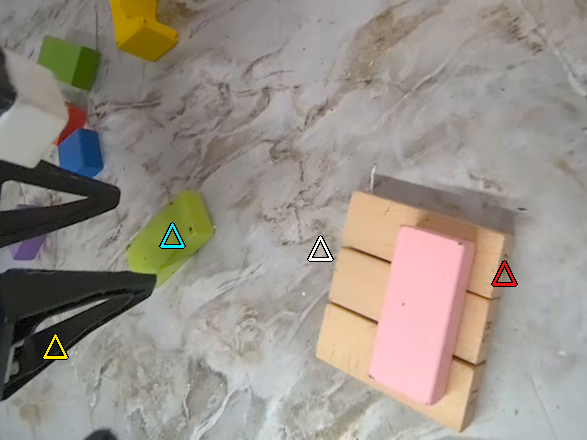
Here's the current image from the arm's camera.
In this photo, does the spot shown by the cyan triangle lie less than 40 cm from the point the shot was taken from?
Yes
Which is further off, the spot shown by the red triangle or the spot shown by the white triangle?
spot shown by the white triangle
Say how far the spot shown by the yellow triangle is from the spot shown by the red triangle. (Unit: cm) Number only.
21.3
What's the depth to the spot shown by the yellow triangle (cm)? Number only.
26.6
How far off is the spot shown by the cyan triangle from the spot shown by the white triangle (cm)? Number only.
9.9
